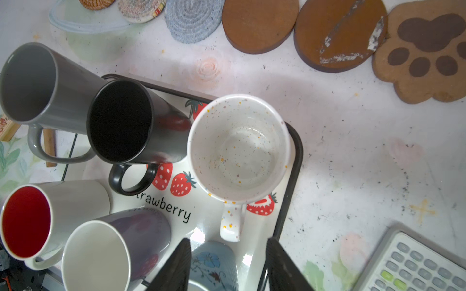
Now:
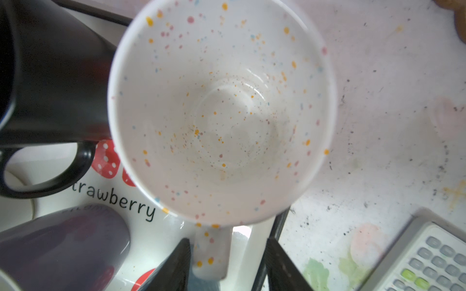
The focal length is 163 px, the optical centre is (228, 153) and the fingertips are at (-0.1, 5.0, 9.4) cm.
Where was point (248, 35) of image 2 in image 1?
[251, 111]
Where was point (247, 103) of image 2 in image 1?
[255, 141]
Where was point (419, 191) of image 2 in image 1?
[390, 207]
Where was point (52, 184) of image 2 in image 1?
[134, 188]
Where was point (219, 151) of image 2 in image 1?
[236, 172]
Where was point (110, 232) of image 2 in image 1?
[160, 228]
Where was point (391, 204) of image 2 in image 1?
[369, 217]
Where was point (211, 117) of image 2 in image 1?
[231, 150]
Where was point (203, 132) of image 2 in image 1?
[226, 159]
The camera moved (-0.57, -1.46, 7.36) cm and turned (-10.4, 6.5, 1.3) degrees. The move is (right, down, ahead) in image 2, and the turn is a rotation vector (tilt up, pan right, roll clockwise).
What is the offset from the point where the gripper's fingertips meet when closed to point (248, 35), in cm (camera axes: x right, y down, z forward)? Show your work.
Same point in image 1: (251, 111)
Lens distortion: small
With the camera's turn undone = (251, 111) rotated by (10.4, -6.5, -1.3) degrees = (232, 78)
Shift in y = 78 - 35 = 43 px
Pixels from centre = 78 - 153 = -75 px
Depth = (focal length · move down - pixels from centre · move ahead) / shift = (163 · (-1.46) - (-75) · 7.36) / 43 = (-237.98 - (-552)) / 43 = 314.02 / 43 = 7.3 cm
Right of the camera ≈ 0.9 cm
Down from the camera ≈ -5.0 cm
Offset = (right, down, depth) - fingertips = (0.9, -5.0, 7.3) - (-0.1, 5.0, 9.4) = (1.0, -10.0, -2.1) cm
Would closing now pinch that exact spot? no
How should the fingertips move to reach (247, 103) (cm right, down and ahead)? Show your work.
Same point in image 1: (255, 141)
Lens distortion: small
With the camera's turn undone = (255, 141) rotated by (10.4, -6.5, -1.3) degrees = (236, 110)
Shift in x = 236 - 247 = -11 px
Pixels from centre = 236 - 228 = 8 px
Depth = (focal length · move right - pixels from centre · move ahead) / shift = (163 · (-0.57) - 8 · 7.36) / (-11) = (-92.91 - 58.88) / (-11) = -151.79 / (-11) = 13.8 cm
Right of the camera ≈ 1.6 cm
Down from the camera ≈ -4.0 cm
Offset = (right, down, depth) - fingertips = (1.6, -4.0, 13.8) - (-0.1, 5.0, 9.4) = (1.7, -9.0, 4.4) cm
Would closing now pinch that exact spot? no
